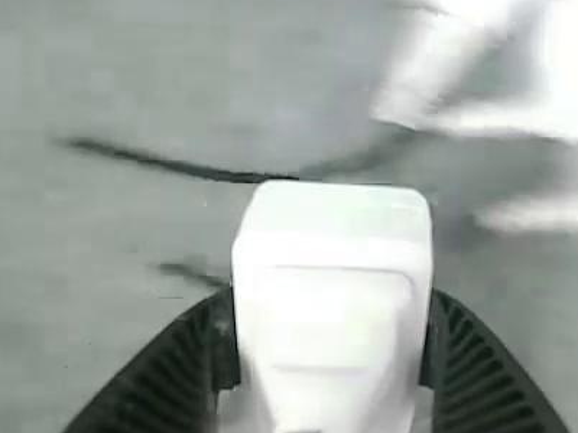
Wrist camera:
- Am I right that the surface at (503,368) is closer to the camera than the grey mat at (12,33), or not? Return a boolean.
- True
